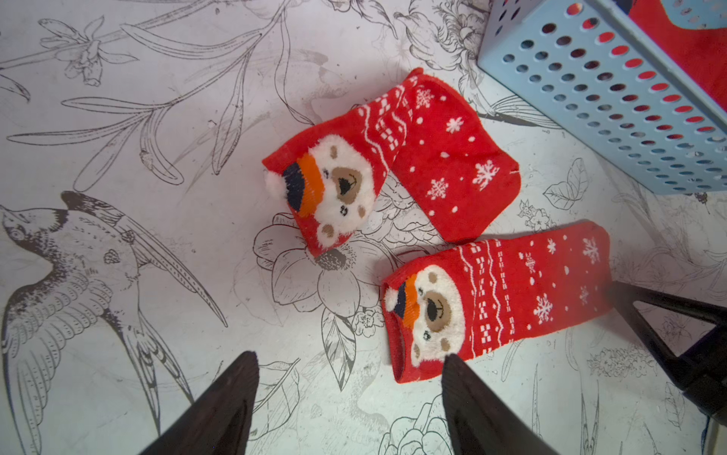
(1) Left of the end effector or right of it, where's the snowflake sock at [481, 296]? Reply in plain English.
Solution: The answer is right.
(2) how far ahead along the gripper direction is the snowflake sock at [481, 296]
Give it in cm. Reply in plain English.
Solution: Around 9.1 centimeters forward.
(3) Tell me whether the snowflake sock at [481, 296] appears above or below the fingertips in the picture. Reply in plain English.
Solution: In the picture, the snowflake sock at [481, 296] is above the fingertips.
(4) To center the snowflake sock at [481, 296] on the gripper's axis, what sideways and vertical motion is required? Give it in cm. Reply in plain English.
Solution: Go 10.1 centimeters right and 5.0 centimeters down.
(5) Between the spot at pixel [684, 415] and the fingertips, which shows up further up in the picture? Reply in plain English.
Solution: In the picture, the fingertips appear further up.
